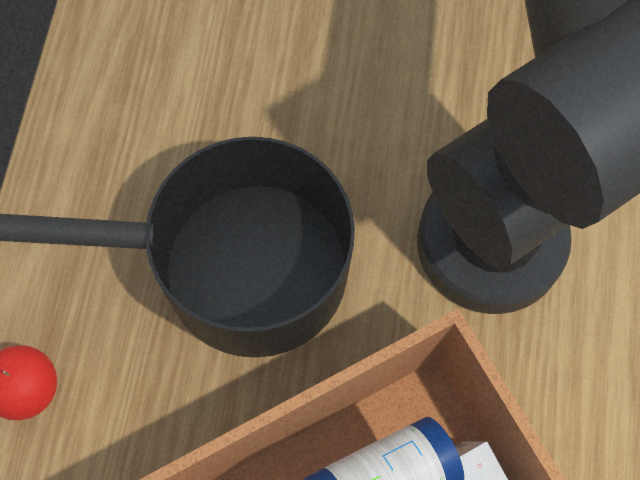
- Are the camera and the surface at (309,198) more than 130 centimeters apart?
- No.
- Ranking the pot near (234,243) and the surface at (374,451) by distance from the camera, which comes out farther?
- The pot near (234,243).
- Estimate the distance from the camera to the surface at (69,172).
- 89.4 centimeters.
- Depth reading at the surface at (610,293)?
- 85.5 centimeters.
